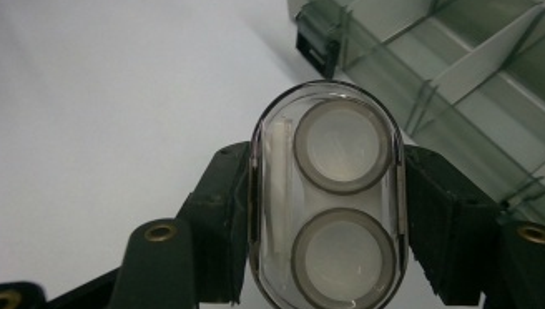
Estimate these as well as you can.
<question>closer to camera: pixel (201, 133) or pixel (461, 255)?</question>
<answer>pixel (461, 255)</answer>
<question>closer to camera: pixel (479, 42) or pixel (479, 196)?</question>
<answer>pixel (479, 196)</answer>
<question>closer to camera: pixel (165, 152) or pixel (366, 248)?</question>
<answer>pixel (366, 248)</answer>
